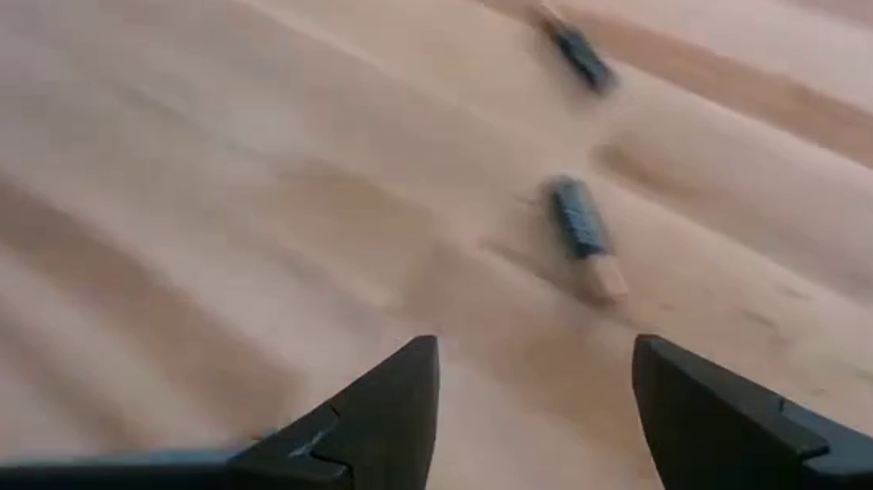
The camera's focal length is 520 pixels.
(1) Given the gripper's current pointing direction, how far ahead of the fingertips is the copper-tipped dark battery near (574, 211)?
Solution: 9.4 cm.
(2) In the wrist camera image, what side-to-side and up-down translation aligns the tool tip with the copper-tipped dark battery near (574, 211)?
Solution: Right by 1.9 cm / up by 0.7 cm.
